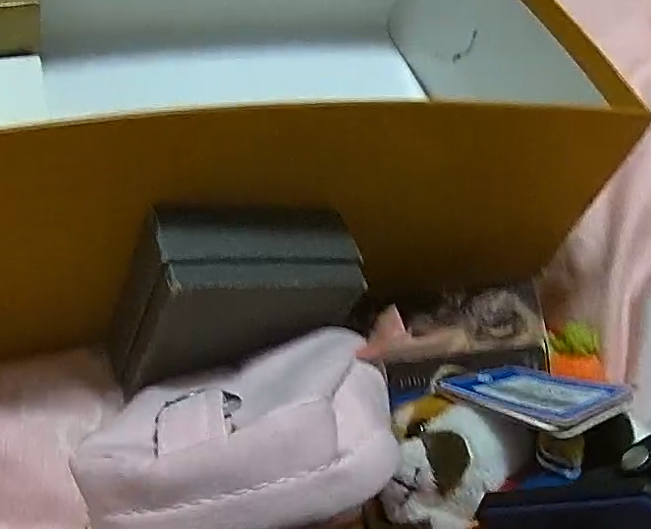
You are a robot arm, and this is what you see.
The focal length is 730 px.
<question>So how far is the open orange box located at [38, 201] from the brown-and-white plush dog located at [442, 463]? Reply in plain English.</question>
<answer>The open orange box located at [38, 201] and the brown-and-white plush dog located at [442, 463] sit about 145 mm from each other.</answer>
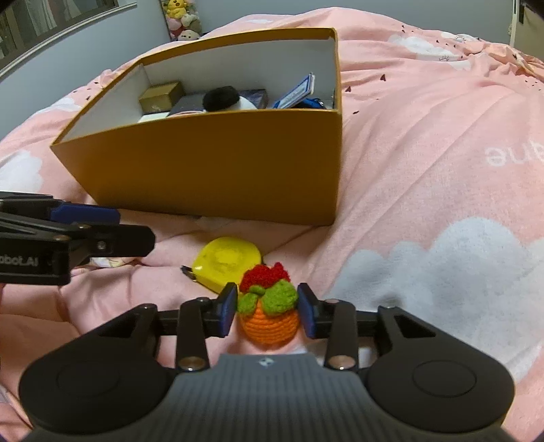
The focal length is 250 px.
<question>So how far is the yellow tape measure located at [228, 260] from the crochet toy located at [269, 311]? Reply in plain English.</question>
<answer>The yellow tape measure located at [228, 260] and the crochet toy located at [269, 311] sit about 76 mm from each other.</answer>
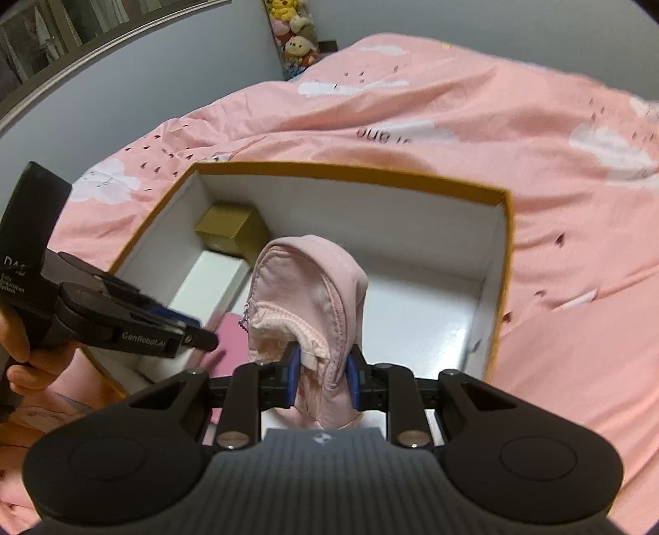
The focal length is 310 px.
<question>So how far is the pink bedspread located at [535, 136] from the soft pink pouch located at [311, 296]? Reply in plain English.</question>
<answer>The pink bedspread located at [535, 136] and the soft pink pouch located at [311, 296] sit about 419 mm from each other.</answer>
